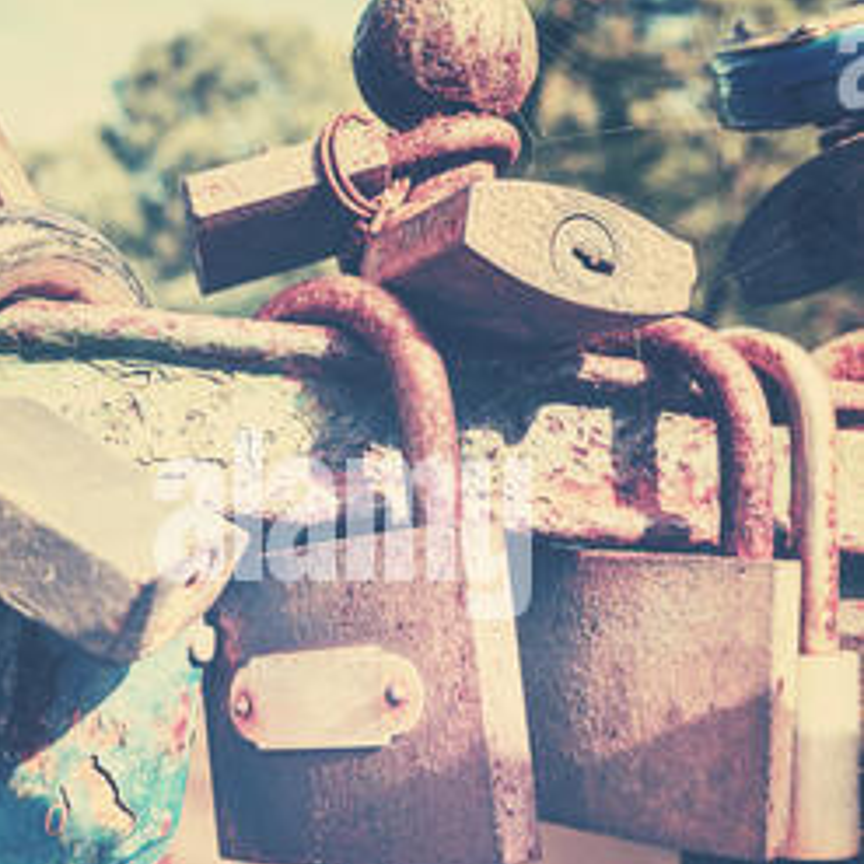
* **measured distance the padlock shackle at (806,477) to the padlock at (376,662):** 9.1 centimetres
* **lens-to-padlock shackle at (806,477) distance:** 25.5 centimetres
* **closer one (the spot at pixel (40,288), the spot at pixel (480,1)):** the spot at pixel (40,288)
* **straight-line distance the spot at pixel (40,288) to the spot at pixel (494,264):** 7.0 centimetres
